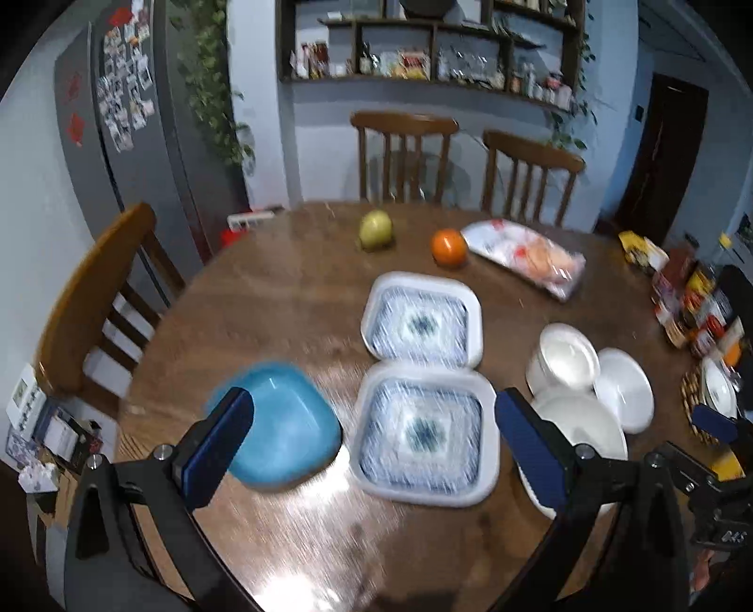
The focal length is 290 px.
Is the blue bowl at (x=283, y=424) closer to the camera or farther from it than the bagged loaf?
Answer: closer
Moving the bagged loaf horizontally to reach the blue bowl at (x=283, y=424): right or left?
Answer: left
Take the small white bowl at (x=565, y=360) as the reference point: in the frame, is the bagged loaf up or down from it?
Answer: up
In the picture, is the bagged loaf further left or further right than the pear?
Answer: right
